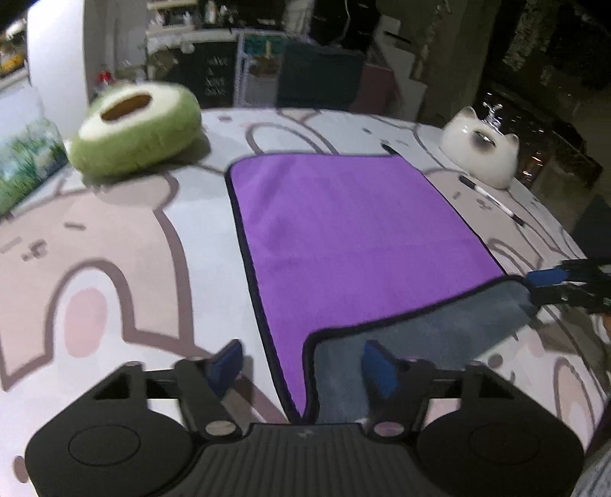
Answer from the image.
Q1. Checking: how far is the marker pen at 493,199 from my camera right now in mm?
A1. Close to 402 millimetres.

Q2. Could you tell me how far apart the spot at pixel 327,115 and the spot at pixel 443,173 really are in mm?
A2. Estimated: 246 millimetres.

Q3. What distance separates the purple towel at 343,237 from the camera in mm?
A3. Around 261 millimetres.

